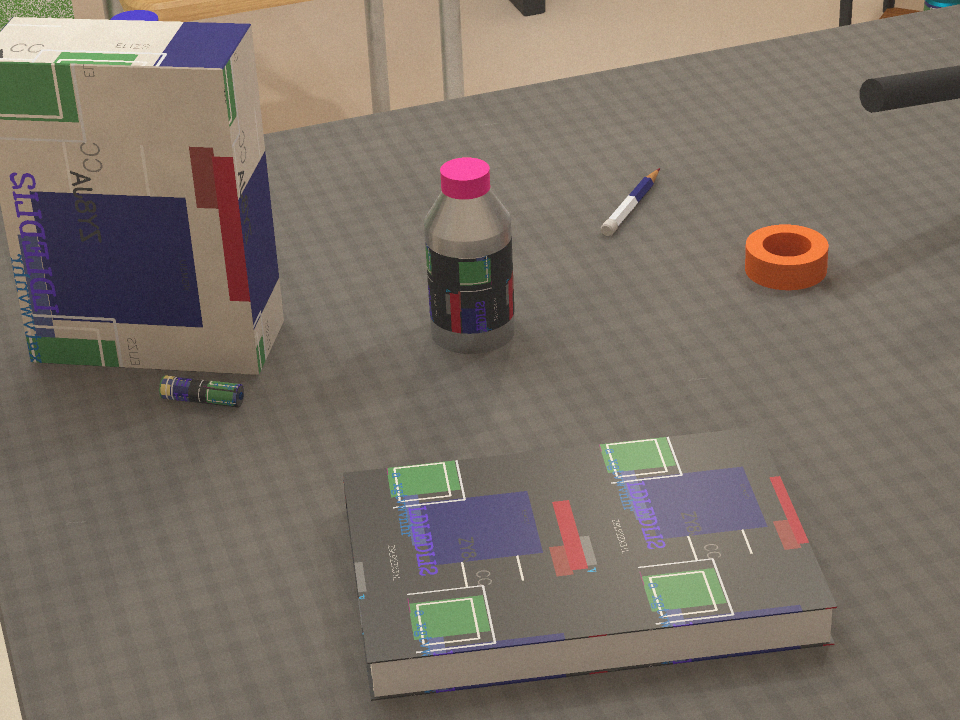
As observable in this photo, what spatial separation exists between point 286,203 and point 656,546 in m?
0.497

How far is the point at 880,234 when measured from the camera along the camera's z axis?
1.377m

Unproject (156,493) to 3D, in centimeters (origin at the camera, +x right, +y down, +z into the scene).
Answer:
(-18.5, 7.6, 116.2)

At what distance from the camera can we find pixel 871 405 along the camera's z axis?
3.959 feet

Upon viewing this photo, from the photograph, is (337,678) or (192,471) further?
(192,471)

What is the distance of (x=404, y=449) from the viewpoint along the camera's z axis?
1189 millimetres

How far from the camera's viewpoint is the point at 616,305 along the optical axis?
1314 mm

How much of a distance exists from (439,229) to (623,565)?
0.918 feet

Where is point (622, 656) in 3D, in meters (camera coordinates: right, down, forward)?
(0.071, 0.148, 1.016)

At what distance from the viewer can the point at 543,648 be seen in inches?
39.64

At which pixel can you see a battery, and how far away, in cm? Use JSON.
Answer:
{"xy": [201, 391], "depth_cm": 122.9}

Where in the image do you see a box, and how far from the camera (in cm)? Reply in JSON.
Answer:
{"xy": [138, 194], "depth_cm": 120.4}

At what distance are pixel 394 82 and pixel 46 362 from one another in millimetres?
2111

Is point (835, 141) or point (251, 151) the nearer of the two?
point (251, 151)

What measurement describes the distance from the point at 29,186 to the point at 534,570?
0.400m

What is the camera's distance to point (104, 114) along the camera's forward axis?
1.178 meters

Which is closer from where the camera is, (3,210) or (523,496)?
(523,496)

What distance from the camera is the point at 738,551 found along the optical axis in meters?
1.056

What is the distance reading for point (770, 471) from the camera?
1113mm
